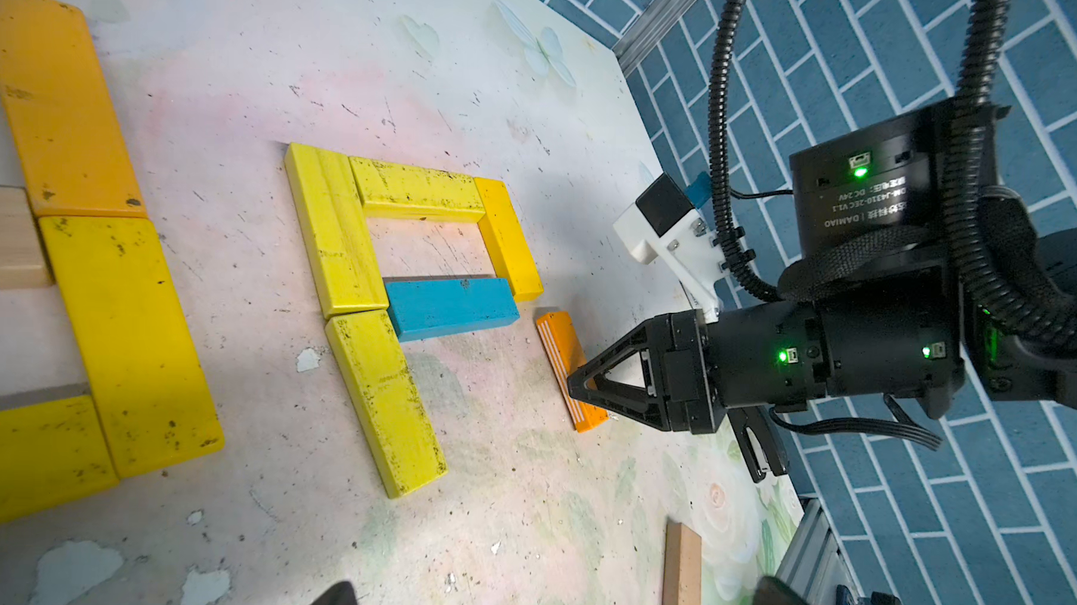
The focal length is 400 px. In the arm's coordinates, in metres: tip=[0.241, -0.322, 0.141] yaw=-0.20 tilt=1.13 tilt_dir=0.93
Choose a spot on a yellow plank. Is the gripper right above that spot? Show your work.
Yellow plank: at (112, 275)
Going straight down, the gripper lands at: (358, 586)
Offset right in the picture ≈ -0.113 m
Offset up in the picture ≈ 0.095 m
Picture right, in the arm's axes = (cos(yaw), sin(yaw)) = (cos(-0.20), sin(-0.20)) = (0.980, -0.199)
Picture up, in the arm's axes = (-sin(yaw), cos(yaw)) = (0.199, 0.980)
Move = offset right × picture right + offset up × picture up = -0.113 × (0.980, -0.199) + 0.095 × (0.199, 0.980) = (-0.092, 0.116) m
Goal = tip + move = (0.241, -0.322) + (-0.092, 0.116) = (0.149, -0.206) m
Distance to move = √((-0.092)² + 0.116²) = 0.148 m
Lined up (within 0.02 m)? 0.148 ≥ 0.02, so no
